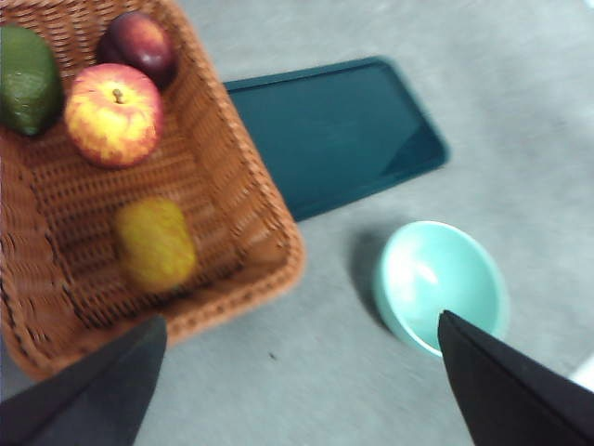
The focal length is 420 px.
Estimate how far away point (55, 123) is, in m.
0.332
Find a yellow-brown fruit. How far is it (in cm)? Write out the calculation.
Position in the image: (155, 242)
Edges: (138, 201), (170, 289)
Size in pixels = sqrt((170 - 138)**2 + (289 - 201)**2) = 94 px
True size ~ 6.6 cm
Distance from the camera = focal length * true size / size in pixels = 420 * 6.6 / 94 = 29.5 cm
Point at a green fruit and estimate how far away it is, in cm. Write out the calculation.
Position in the image: (27, 79)
Edges: (31, 31), (31, 136)
Size in pixels = 136 - 31 = 105 px
True size ~ 7.8 cm
Distance from the camera = focal length * true size / size in pixels = 420 * 7.8 / 105 = 31.2 cm
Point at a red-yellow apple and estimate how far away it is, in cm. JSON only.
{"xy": [113, 113], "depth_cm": 29.7}
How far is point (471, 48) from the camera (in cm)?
61.6
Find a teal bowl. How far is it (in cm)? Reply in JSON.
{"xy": [440, 282], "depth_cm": 42.7}
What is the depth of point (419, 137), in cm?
50.0
